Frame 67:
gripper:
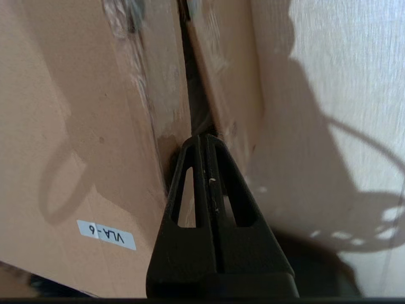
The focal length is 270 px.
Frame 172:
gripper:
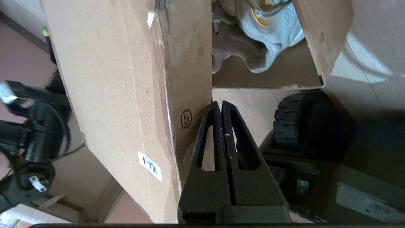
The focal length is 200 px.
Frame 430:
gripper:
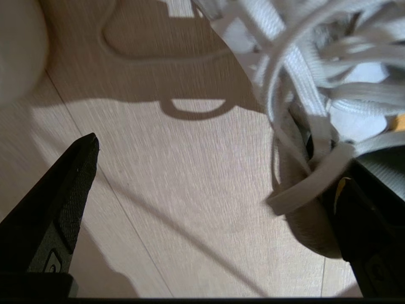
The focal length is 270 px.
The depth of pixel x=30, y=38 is 17.3 cm.
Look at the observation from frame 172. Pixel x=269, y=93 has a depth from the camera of 50.0 cm.
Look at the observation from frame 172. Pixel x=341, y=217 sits 23.7 cm from the camera.
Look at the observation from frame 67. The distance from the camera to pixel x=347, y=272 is 47.0 cm.
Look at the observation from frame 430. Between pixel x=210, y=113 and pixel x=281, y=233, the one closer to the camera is pixel x=210, y=113.
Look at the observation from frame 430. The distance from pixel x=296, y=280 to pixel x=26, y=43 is 36.9 cm.
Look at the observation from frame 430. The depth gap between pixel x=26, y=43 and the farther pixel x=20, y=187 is 8.6 cm.
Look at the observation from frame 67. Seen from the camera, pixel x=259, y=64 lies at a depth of 27.3 cm.
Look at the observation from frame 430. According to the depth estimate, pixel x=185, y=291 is 37.9 cm from the camera.
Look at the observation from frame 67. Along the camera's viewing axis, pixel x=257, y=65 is 26.6 cm out.
